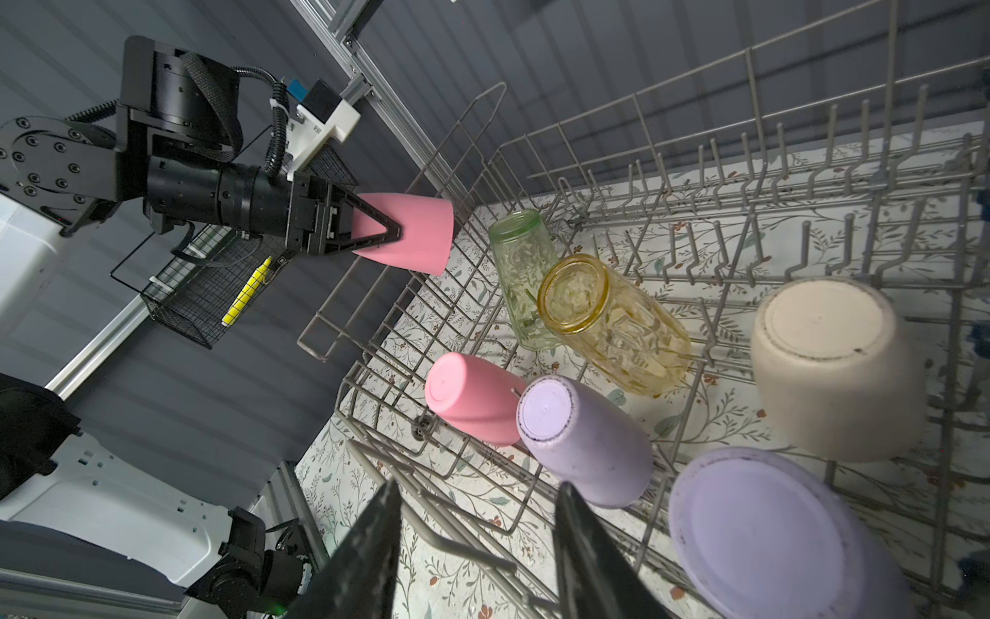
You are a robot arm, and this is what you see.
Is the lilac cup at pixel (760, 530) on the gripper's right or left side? Right
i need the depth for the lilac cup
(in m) 0.132 m
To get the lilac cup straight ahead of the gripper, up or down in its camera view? Down
